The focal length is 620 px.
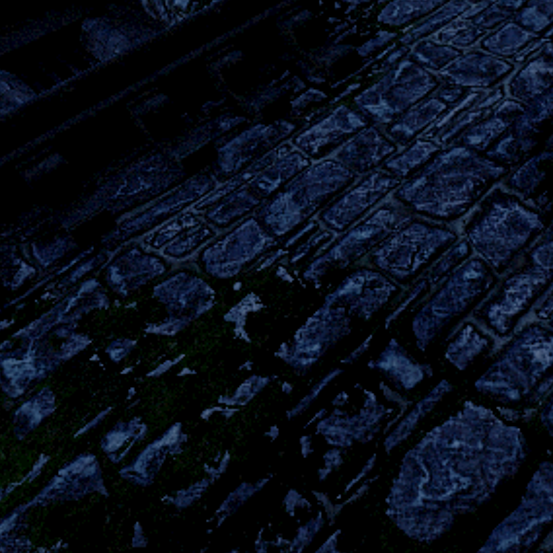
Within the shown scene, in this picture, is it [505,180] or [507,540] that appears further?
[505,180]

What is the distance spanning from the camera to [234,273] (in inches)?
190

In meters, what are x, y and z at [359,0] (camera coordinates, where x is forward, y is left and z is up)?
(6.74, -0.95, 3.18)

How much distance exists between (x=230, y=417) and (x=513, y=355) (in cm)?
182

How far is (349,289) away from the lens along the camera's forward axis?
4499 mm

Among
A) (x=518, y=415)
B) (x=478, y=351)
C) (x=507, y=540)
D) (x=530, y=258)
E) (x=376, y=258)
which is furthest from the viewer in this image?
(x=376, y=258)

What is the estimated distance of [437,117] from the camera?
5335 millimetres

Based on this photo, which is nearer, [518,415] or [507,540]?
[507,540]

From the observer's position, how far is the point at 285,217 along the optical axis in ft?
16.5

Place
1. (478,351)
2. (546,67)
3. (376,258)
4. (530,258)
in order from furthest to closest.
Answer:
(546,67)
(376,258)
(530,258)
(478,351)

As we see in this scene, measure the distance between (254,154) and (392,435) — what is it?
279 centimetres

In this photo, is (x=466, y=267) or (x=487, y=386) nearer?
(x=487, y=386)

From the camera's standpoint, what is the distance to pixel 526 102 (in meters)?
5.20

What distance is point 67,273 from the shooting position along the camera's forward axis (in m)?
5.19

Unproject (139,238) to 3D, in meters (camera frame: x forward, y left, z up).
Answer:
(5.25, 1.05, 0.34)

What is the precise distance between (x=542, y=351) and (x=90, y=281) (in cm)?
333

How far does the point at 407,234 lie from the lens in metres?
4.66

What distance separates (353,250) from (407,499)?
179cm

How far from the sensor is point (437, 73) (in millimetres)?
5701

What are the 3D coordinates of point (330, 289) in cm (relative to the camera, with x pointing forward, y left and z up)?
(454, -41, -7)

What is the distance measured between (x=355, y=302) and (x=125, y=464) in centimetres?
171

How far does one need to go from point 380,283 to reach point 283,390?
994 mm

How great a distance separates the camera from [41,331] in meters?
4.91
